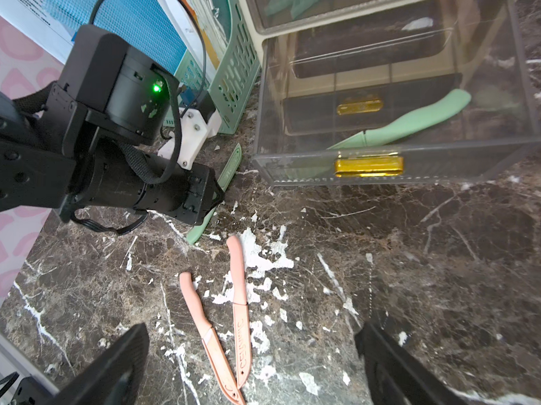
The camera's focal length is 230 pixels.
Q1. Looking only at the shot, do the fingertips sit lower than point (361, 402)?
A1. No

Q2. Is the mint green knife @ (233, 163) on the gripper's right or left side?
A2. Left

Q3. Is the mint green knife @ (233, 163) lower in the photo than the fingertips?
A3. No

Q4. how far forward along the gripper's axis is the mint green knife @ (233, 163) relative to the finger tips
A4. About 30.3 centimeters

